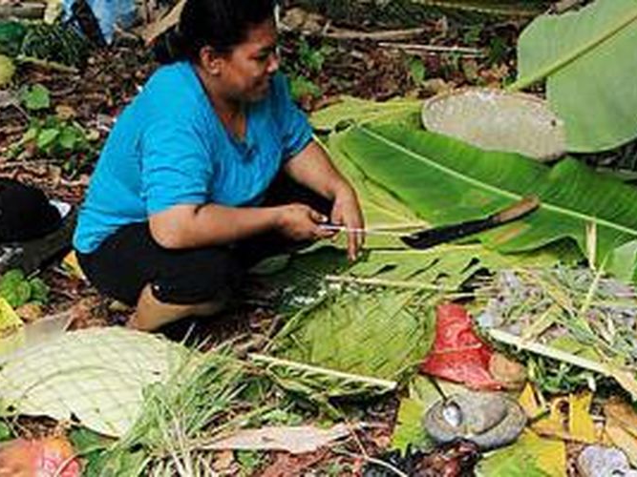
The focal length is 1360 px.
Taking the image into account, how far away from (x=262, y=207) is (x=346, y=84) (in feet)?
5.88

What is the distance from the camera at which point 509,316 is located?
3243 millimetres

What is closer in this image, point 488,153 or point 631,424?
point 631,424

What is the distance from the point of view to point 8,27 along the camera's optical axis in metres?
5.49

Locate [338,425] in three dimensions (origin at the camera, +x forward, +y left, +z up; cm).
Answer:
(310, -5, -43)

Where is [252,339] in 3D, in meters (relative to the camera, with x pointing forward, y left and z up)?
(3.40, 0.17, -0.25)

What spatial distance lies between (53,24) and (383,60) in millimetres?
1368

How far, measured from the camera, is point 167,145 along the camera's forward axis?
10.2 ft

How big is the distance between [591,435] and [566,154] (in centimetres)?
111

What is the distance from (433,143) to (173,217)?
3.15ft

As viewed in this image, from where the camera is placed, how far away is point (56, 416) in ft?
10.2

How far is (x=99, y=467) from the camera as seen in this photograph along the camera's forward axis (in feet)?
9.65

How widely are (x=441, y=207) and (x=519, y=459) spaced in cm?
96

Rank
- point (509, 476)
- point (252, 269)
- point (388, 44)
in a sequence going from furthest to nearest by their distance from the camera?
point (388, 44) → point (252, 269) → point (509, 476)

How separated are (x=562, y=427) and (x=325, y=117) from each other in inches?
67.9

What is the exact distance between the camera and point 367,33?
5.55 meters

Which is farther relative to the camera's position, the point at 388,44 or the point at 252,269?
the point at 388,44

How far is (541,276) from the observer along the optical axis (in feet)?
11.0

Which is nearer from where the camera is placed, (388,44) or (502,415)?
(502,415)

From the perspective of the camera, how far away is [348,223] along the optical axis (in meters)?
3.44

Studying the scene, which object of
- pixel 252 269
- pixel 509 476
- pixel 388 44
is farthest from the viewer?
pixel 388 44

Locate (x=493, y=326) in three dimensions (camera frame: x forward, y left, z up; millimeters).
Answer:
(3214, -414, -209)

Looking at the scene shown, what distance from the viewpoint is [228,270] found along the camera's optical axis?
3.25 metres
